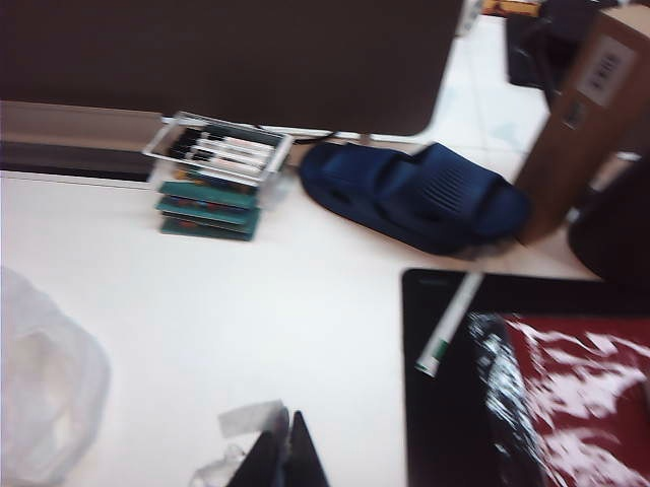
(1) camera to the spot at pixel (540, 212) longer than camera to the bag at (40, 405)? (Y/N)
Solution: Y
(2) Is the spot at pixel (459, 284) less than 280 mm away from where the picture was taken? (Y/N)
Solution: N
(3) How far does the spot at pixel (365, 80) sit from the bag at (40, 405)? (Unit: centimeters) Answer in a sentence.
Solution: The direct distance between the bag at (40, 405) and the spot at pixel (365, 80) works out to 55.9 cm.
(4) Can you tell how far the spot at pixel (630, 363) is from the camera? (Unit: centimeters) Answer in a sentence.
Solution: The spot at pixel (630, 363) sits 51.8 cm from the camera.
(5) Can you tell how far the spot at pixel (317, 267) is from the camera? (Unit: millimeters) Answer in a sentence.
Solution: The distance between the lens and the spot at pixel (317, 267) is 599 mm.
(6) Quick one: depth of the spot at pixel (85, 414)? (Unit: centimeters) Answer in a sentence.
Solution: From the lens, the spot at pixel (85, 414) is about 47.2 cm away.
